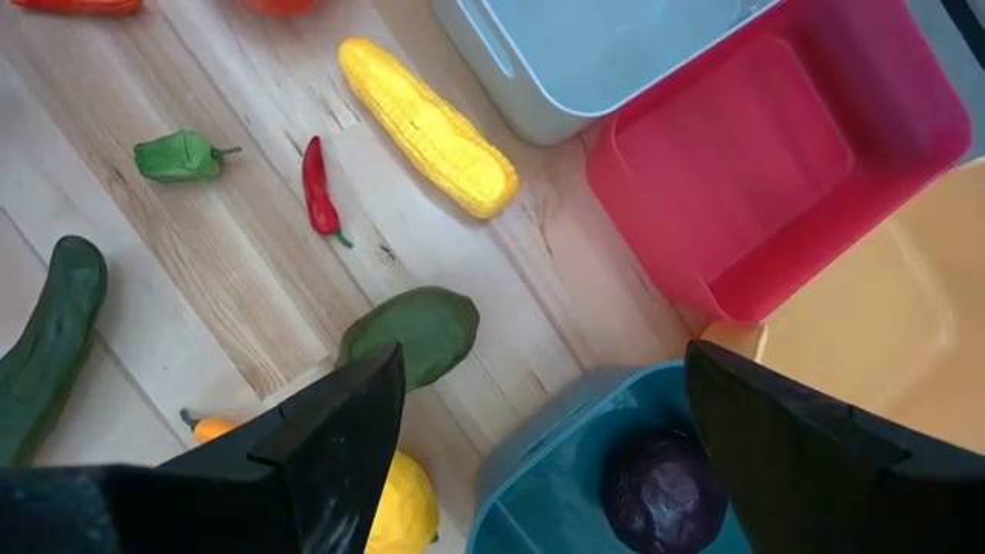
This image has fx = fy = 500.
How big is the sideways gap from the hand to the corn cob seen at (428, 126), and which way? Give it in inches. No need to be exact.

Left 2 inches.

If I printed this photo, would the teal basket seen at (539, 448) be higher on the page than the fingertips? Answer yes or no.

No.

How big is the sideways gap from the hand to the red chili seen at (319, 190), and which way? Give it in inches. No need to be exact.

Left 4 inches.

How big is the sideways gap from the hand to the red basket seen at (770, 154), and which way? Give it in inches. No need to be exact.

Right 6 inches.

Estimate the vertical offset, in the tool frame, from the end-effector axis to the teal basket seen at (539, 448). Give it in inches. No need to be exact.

Down 4 inches.

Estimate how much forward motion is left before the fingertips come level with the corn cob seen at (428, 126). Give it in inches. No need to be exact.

Roughly 7 inches.

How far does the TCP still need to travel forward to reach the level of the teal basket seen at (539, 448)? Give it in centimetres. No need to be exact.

Roughly 9 centimetres.

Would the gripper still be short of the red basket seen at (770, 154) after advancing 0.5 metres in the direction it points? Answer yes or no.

No.

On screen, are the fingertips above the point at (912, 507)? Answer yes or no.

Yes.

